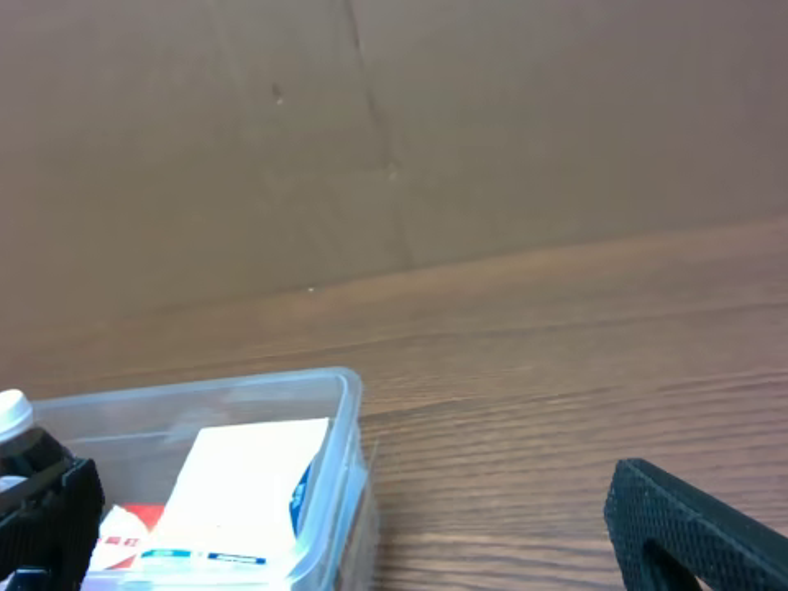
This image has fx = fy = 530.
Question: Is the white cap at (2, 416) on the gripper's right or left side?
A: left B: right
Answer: A

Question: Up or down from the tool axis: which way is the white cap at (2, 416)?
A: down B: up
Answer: A

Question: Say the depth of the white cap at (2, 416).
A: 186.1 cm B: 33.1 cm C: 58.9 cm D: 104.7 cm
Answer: B

